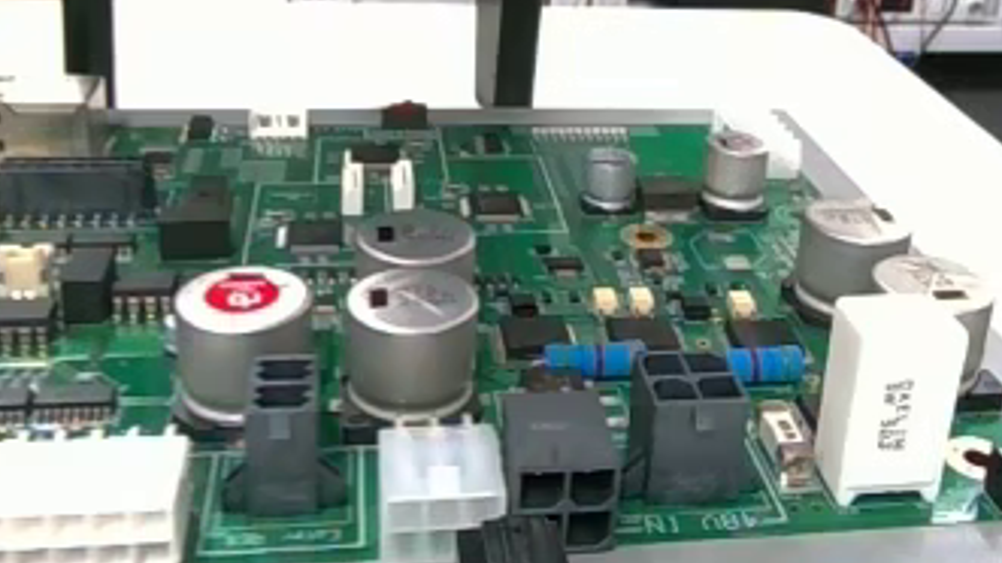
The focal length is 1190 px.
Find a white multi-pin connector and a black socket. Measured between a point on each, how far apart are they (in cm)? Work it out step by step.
White multi-pin connector: pixel (4, 510), depth ≈ 13.8 cm
Black socket: pixel (561, 452), depth ≈ 14.9 cm
Gap across the image ≈ 6.5 cm
Depth gap = 14.9 - 13.8 = 1.1 cm
Straight-line distance = sqrt(gap across the image^2 + depth gap^2) = sqrt(6.5^2 + 1.1^2) = 6.6 cm
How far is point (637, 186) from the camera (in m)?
0.243
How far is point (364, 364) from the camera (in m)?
0.168
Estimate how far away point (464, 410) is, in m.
0.172
